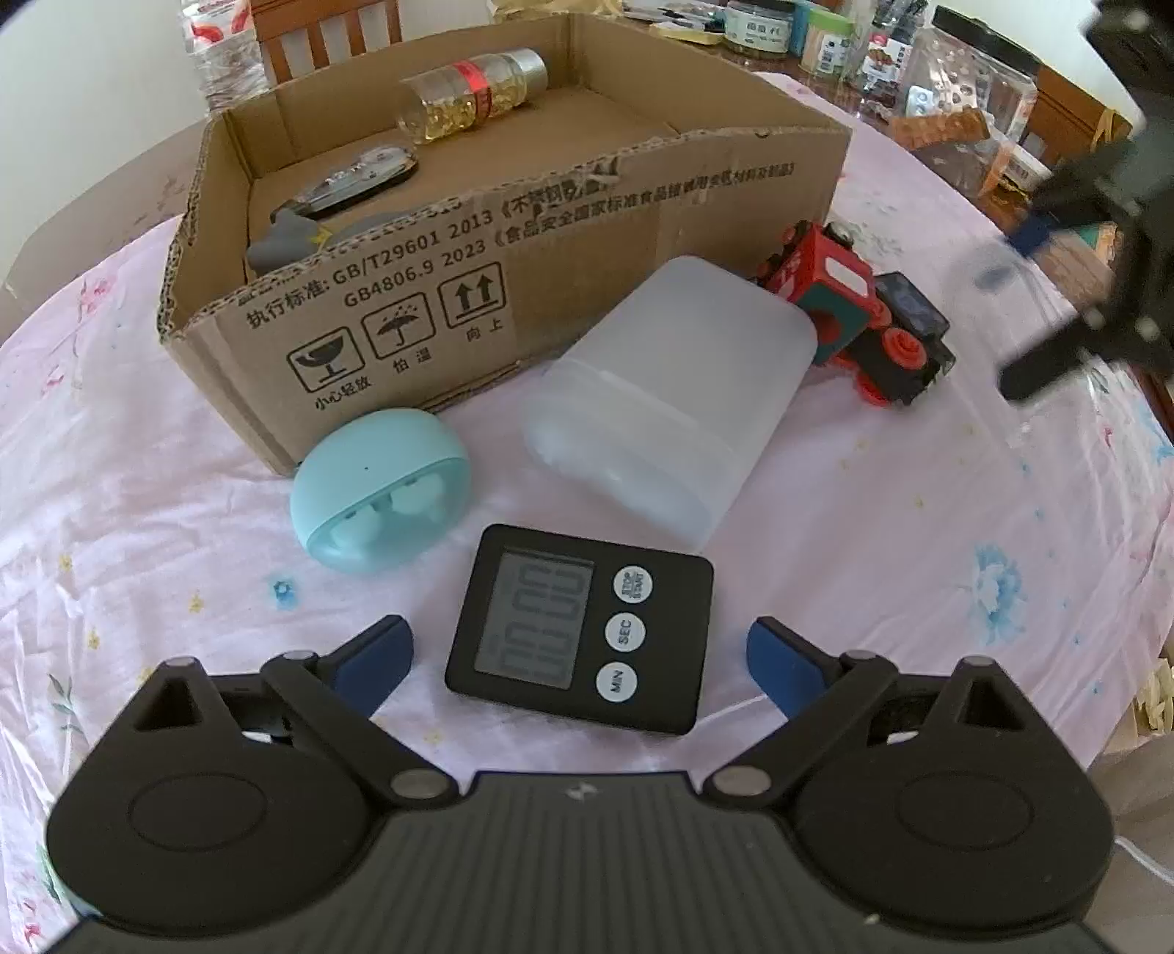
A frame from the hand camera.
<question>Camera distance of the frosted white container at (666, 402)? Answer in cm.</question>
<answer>14.2 centimeters</answer>
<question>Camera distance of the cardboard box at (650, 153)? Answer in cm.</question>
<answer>13.7 centimeters</answer>
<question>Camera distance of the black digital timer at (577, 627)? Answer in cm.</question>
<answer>14.3 centimeters</answer>
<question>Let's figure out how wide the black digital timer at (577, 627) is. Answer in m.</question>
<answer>0.067 meters</answer>
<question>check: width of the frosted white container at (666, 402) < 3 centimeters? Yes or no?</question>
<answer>no</answer>
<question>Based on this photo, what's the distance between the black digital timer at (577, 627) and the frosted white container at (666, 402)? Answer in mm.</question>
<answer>64 millimeters</answer>
